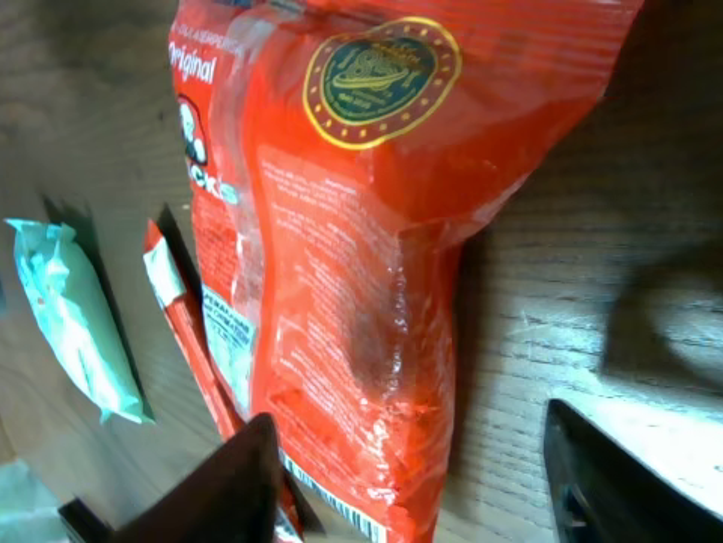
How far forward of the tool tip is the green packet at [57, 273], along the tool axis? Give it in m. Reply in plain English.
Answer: The forward offset of the green packet at [57, 273] from the gripper's fingertips along the gripper's axis is 0.160 m.
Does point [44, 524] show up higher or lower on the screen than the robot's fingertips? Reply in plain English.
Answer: Point [44, 524] is lower in the camera image.
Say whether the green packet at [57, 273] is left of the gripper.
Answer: Yes.
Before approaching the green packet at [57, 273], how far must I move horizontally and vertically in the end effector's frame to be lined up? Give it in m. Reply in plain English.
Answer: The in-plane displacement from the gripper axis to the green packet at [57, 273] amounts to 0.182 m left and 0.038 m down.
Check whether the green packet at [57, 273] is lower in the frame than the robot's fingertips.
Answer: No.
